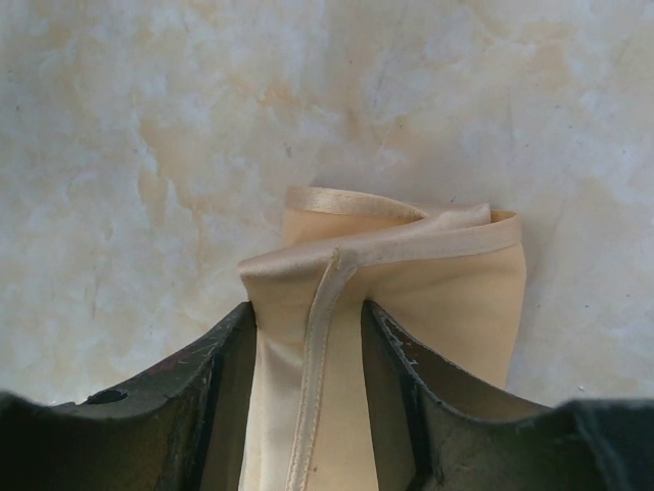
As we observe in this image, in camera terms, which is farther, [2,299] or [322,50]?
[2,299]

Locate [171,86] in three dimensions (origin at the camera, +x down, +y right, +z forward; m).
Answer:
(-0.072, -0.071, 0.198)

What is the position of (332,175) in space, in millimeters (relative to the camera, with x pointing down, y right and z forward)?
(-28, 2, 178)

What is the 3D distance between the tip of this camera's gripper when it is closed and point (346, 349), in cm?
2.0

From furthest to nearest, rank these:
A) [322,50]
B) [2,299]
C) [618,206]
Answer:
[2,299] > [322,50] > [618,206]

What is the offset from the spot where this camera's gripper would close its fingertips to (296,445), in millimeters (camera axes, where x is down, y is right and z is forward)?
(51, -5, 11)

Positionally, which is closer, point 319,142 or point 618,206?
point 618,206

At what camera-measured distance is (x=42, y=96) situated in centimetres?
21.9

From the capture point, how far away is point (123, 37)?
8.09 inches

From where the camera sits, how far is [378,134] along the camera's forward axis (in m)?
0.173

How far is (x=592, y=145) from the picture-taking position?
0.153 metres

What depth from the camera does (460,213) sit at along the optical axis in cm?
15.7

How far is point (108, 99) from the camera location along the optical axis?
208mm

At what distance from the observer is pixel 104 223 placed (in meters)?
0.209

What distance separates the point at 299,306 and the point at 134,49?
0.148 m

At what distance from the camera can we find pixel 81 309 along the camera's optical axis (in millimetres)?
213

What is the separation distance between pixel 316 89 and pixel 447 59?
5.2 centimetres

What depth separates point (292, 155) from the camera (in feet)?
0.600

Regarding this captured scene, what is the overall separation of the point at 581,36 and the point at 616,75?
1.8 centimetres

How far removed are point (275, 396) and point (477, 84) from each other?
0.447 feet

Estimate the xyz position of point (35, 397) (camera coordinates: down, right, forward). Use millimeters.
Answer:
(78, -150, 222)

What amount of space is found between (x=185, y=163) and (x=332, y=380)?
0.114m

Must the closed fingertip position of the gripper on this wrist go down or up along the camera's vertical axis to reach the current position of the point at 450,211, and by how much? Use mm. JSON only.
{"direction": "up", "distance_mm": 34}

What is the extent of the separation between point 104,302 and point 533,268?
189mm

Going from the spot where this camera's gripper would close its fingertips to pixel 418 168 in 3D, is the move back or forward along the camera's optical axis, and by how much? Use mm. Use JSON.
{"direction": "forward", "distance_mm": 20}

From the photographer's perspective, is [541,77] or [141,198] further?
[141,198]

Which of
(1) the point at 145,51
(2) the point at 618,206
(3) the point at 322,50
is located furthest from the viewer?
(1) the point at 145,51
